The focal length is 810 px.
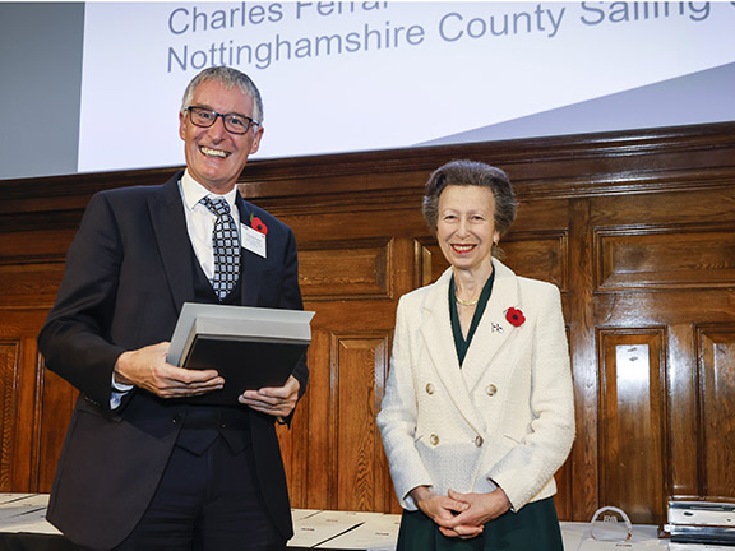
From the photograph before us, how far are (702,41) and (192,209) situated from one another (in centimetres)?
276

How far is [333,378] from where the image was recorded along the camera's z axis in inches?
159

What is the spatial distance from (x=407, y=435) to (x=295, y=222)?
8.14ft

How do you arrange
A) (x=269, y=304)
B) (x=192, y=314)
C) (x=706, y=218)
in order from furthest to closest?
(x=706, y=218) > (x=269, y=304) > (x=192, y=314)

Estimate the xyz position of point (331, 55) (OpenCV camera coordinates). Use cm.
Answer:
(-18, -110, 405)

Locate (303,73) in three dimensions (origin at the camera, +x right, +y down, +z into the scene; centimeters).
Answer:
(-32, -102, 407)

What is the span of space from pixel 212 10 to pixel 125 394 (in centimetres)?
313

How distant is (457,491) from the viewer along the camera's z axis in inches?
72.2

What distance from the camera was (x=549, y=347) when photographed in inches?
74.8

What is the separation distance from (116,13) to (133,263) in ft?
10.7

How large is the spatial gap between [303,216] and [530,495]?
8.86 feet

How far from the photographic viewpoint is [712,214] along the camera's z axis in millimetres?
3660

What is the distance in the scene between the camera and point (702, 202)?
3.68 metres

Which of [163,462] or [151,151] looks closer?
[163,462]

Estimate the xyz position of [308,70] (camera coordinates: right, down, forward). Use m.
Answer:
(-0.30, -1.03, 4.07)

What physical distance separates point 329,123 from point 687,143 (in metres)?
1.69

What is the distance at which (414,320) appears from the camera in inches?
79.5

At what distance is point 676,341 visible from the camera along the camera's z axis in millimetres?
3611

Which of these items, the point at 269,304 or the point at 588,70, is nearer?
the point at 269,304

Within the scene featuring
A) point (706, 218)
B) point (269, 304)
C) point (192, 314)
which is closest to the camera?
point (192, 314)

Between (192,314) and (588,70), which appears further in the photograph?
(588,70)

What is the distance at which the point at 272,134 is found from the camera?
4.13 meters

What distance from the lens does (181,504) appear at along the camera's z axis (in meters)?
1.54
